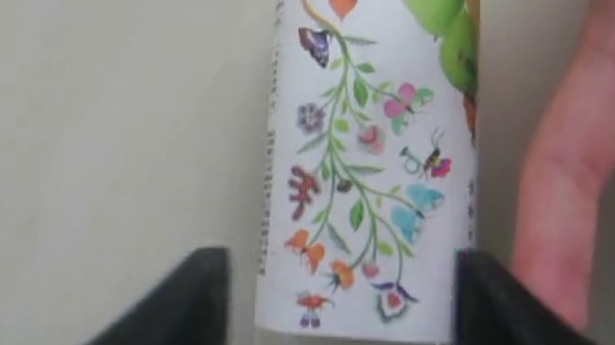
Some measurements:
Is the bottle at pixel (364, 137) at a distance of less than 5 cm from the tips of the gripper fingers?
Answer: no
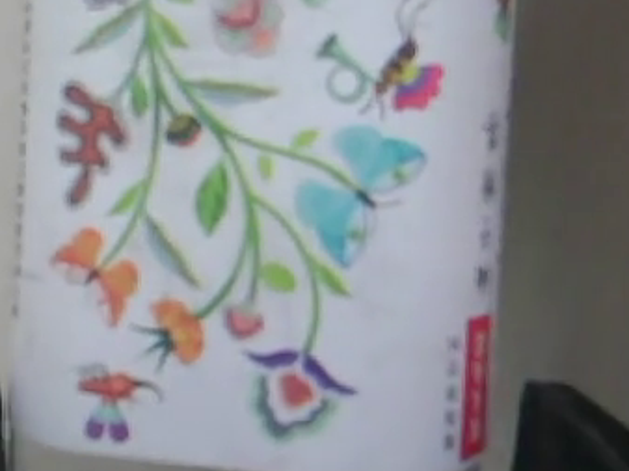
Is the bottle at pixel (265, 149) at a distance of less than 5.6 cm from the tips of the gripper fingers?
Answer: yes
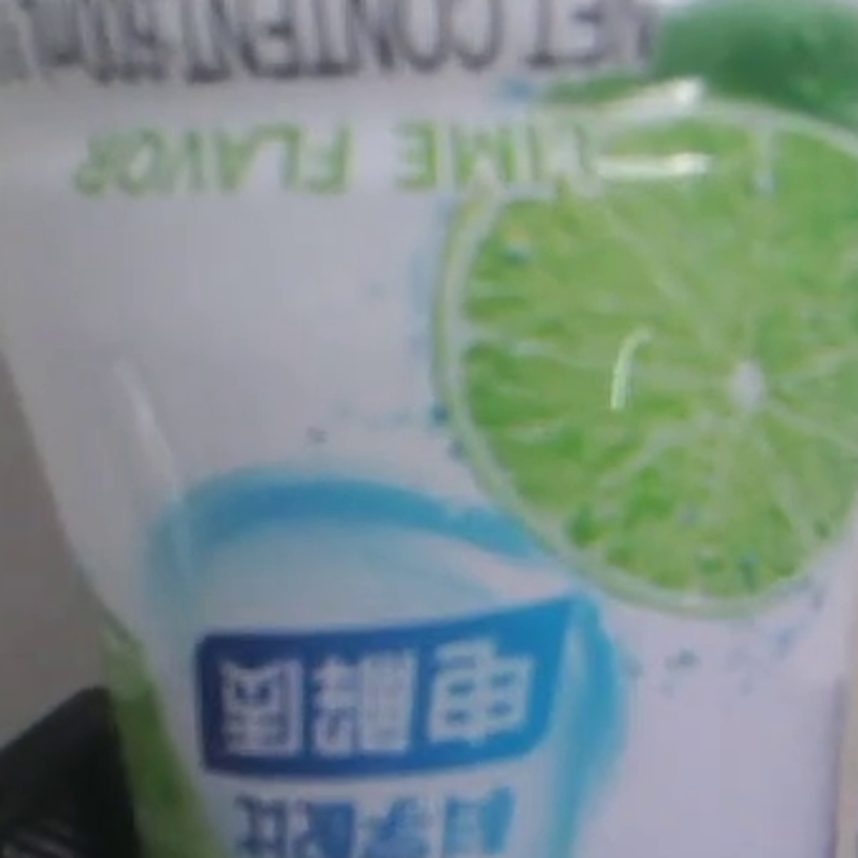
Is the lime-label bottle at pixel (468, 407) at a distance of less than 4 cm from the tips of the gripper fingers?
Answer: no
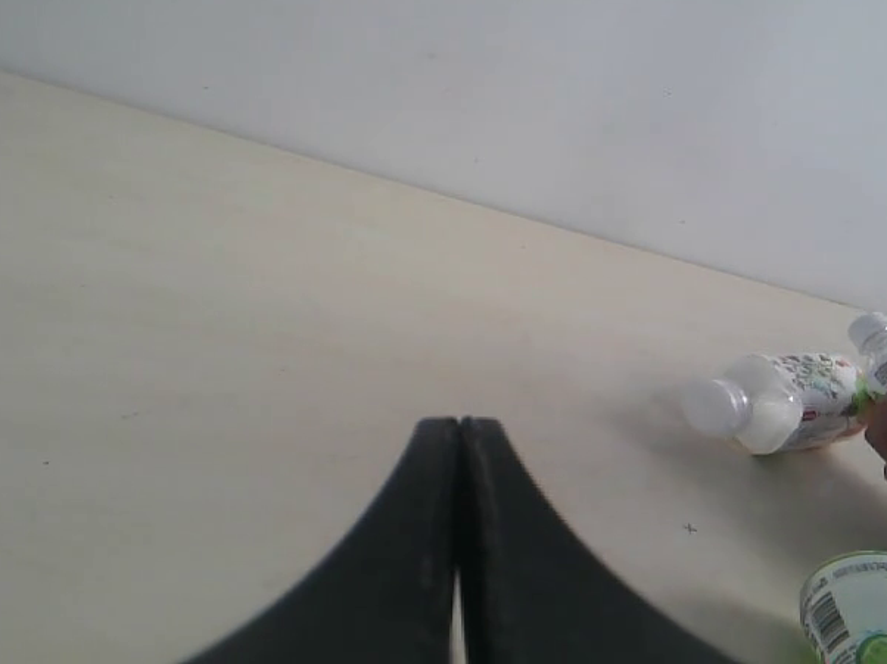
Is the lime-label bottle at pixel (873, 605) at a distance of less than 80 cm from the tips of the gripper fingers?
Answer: yes
